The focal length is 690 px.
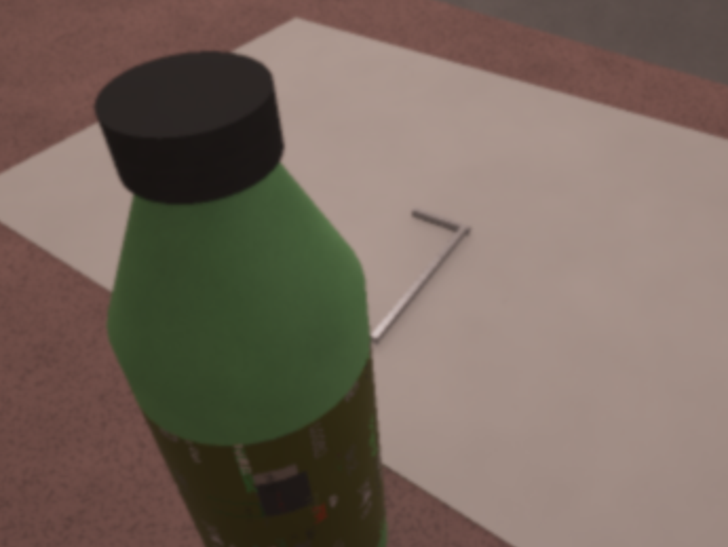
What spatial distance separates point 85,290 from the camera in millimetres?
319

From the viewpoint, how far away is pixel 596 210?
0.336 meters

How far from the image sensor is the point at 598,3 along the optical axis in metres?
2.270

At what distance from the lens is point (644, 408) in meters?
0.250

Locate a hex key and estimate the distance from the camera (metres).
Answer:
(427,273), 0.304 metres

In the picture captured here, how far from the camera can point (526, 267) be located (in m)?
0.309

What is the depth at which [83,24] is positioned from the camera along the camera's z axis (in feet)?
1.785

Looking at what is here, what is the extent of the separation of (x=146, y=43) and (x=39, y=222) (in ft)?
0.695

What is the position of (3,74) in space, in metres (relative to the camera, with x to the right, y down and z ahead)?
(-0.251, -0.138, 0.486)

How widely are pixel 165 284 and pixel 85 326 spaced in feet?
0.648

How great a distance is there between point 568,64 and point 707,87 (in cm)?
8.7

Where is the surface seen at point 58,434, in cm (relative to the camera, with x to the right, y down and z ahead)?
(-11.4, 6.0, 26.2)

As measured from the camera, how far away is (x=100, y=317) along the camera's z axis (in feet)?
1.002

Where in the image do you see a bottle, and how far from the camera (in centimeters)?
[245,336], 12.7 centimeters

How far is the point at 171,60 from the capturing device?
0.414ft
